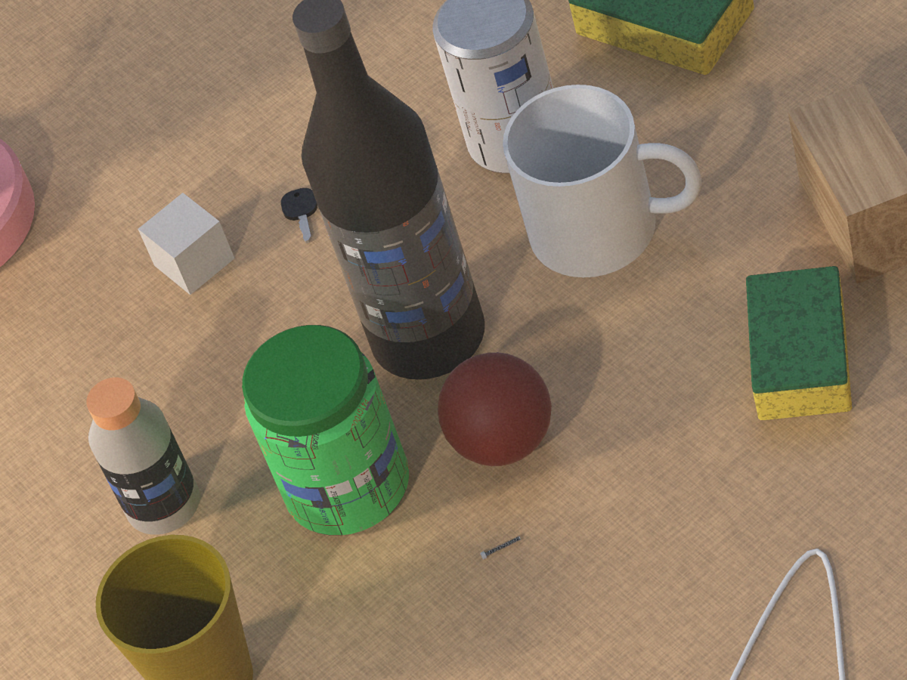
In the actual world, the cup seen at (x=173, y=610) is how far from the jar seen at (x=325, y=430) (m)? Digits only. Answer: 0.15
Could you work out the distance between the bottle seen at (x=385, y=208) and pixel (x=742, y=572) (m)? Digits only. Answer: 0.30
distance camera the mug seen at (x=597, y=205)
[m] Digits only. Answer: 1.84
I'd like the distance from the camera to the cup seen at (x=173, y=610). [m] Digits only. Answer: 1.75
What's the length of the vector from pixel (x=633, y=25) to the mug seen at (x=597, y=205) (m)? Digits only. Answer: 0.19
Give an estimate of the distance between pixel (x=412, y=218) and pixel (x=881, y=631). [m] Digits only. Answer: 0.37
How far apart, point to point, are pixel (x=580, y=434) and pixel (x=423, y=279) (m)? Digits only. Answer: 0.14
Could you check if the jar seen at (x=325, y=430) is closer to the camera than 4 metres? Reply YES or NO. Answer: YES
